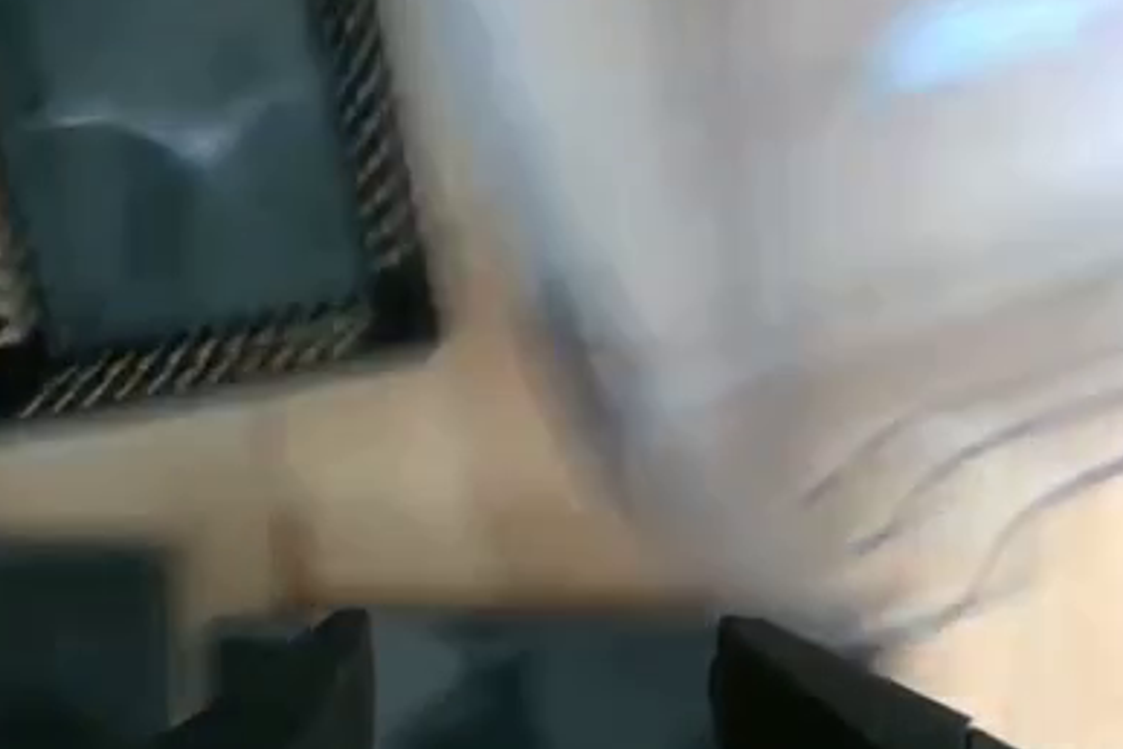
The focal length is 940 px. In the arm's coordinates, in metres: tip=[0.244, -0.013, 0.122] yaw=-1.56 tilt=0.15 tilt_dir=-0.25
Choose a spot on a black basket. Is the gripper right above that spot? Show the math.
Black basket: at (532, 724)
Where the gripper would land: (494, 441)
Offset right in the image ≈ 0.011 m
Offset up in the image ≈ -0.078 m
Image right, in the arm's axes = (cos(yaw), sin(yaw)) = (cos(-1.56), sin(-1.56)) = (0.011, -1.000)
Image up, in the arm's axes = (-sin(yaw), cos(yaw)) = (1.000, 0.011)
Move = offset right × image right + offset up × image up = 0.011 × (0.011, -1.000) + (-0.078) × (1.000, 0.011) = (-0.078, -0.012) m
New position = tip + move = (0.244, -0.013) + (-0.078, -0.012) = (0.166, -0.025) m
Length of the move = √((-0.078)² + (-0.012)²) = 0.079 m
Lined up (within 0.02 m)? 0.079 ≥ 0.02, so no
